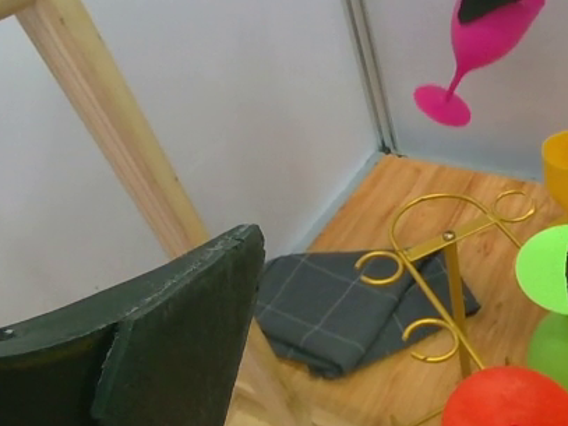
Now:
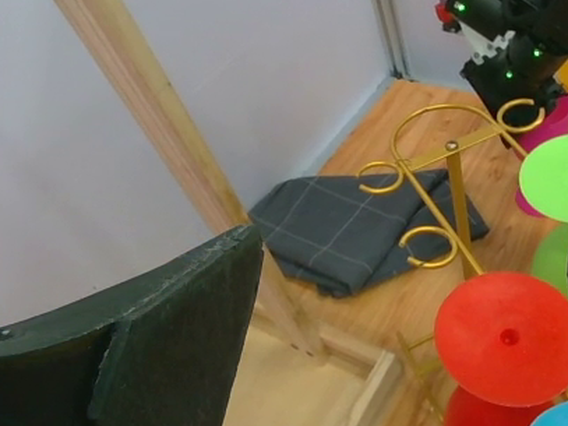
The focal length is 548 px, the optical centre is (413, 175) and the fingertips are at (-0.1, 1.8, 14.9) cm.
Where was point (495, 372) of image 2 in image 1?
out of view
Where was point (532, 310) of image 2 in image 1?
[535, 406]
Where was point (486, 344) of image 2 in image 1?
out of view
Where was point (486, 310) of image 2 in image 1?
[490, 406]
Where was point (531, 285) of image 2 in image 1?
[532, 380]
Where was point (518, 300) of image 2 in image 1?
[520, 396]
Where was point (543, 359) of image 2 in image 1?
out of view
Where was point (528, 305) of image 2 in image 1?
[530, 400]
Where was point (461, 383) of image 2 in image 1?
out of view
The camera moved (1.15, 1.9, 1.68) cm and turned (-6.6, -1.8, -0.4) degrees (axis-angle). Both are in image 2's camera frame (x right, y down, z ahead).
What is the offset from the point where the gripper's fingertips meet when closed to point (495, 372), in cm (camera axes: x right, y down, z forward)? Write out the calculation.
Match in image 1: out of view, so can't triangulate
Estimated depth ≈ 25.9 cm
Right of the camera = (x - centre x) * depth / focal length = (495 - 413) * 25.9 / 548 = 3.9 cm
Down from the camera = (y - centre y) * depth / focal length = (372 - 175) * 25.9 / 548 = 9.3 cm
Offset = (right, down, depth) - fingertips = (3.9, 9.3, 25.9) - (-0.1, 1.8, 14.9) = (4.0, 7.5, 11.0) cm
Would closing now pinch that exact spot? no
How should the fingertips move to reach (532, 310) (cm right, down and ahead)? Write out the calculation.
Match in image 1: (535, 406)
Lens distortion: small
With the camera's turn undone = (535, 406) rotated by (6.6, 1.8, 0.4) degrees = (547, 337)
Shift in y = 337 - 310 = 27 px
Pixels from centre = 337 - 175 = 162 px
Depth = (focal length * move down - pixels from centre * move ahead) / shift = (548 * 1.9 - 162 * 1.68) / 27 = (1041.2 - 272.16) / 27 = 769.04 / 27 = 28.5 cm
Right of the camera = (x - centre x) * depth / focal length = (532 - 413) * 28.5 / 548 = 6.2 cm
Down from the camera = (y - centre y) * depth / focal length = (310 - 175) * 28.5 / 548 = 7.0 cm
Offset = (right, down, depth) - fingertips = (6.2, 7.0, 28.5) - (-0.1, 1.8, 14.9) = (6.3, 5.2, 13.6) cm
Would closing now pinch that exact spot? no
